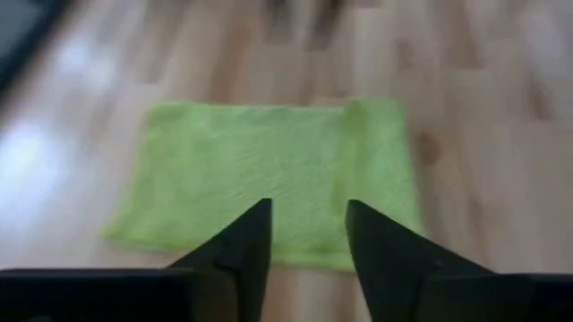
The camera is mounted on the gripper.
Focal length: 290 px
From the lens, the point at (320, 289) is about 20.8 cm away.
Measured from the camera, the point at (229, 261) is 6.1 cm away.
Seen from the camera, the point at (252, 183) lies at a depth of 25.3 cm.
